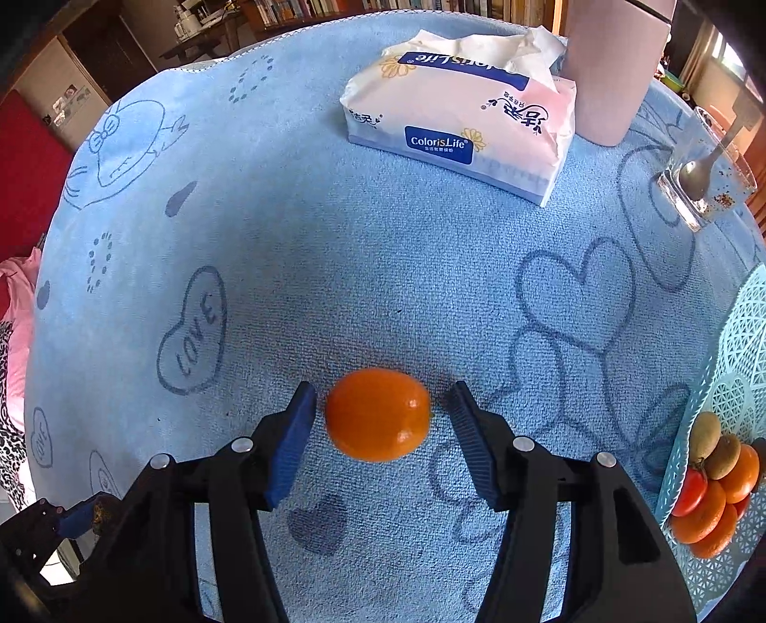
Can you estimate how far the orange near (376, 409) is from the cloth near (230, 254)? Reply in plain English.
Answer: Straight line: 0.129 m.
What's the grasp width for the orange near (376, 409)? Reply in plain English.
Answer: About 0.039 m across.
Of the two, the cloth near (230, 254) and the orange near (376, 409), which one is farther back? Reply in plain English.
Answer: The cloth lies farther out.
